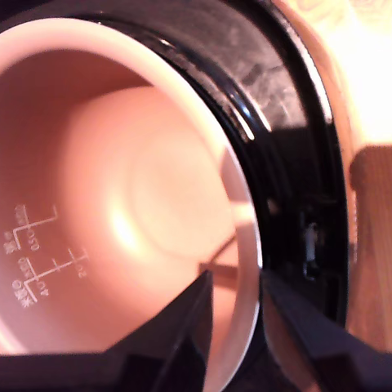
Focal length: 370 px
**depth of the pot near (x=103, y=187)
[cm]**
I'd estimate 24.0 cm.

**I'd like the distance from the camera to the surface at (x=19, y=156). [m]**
Its depth is about 0.202 m.

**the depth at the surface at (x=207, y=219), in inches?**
That's 8.9 in.

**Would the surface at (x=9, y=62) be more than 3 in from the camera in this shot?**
yes

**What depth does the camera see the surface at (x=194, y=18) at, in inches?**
Looks like 4.9 in.

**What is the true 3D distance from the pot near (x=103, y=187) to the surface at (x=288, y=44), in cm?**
That's roughly 15.9 cm.

